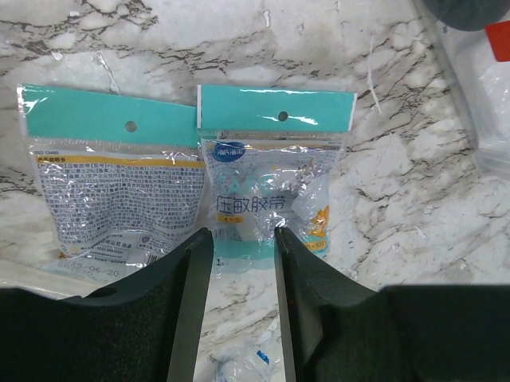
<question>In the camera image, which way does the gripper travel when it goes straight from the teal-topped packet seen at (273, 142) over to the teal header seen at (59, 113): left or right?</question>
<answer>left</answer>
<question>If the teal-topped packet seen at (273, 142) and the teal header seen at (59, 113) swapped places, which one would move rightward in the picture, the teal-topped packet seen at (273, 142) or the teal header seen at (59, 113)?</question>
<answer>the teal header</answer>
